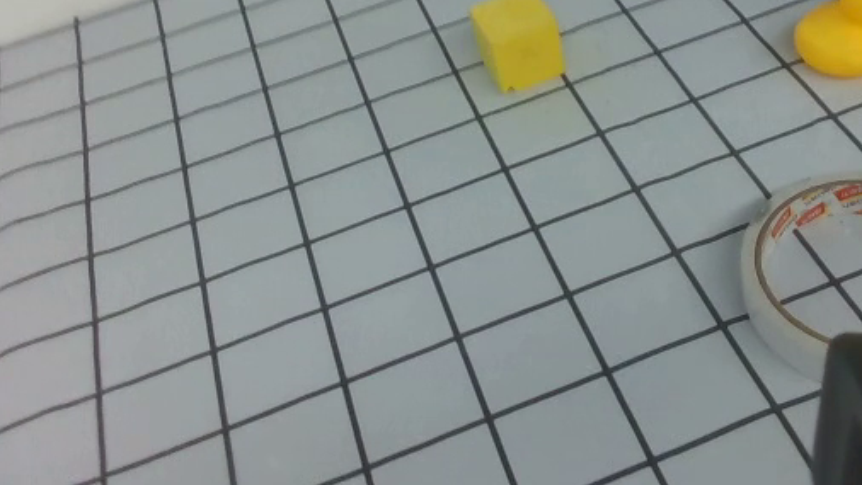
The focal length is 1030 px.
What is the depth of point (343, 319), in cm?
43.0
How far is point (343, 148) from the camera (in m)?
0.506
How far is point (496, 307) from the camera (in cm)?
42.1
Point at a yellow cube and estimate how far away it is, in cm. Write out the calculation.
Pixel: (517, 33)
Edges: (483, 53), (556, 25)
Span in pixels = √((556 - 483)² + (53 - 25)²) = 78 px
Real span ≈ 3.8 cm
Depth = focal length · real span / span in pixels = 1030 · 3.8 / 78 = 50.2 cm
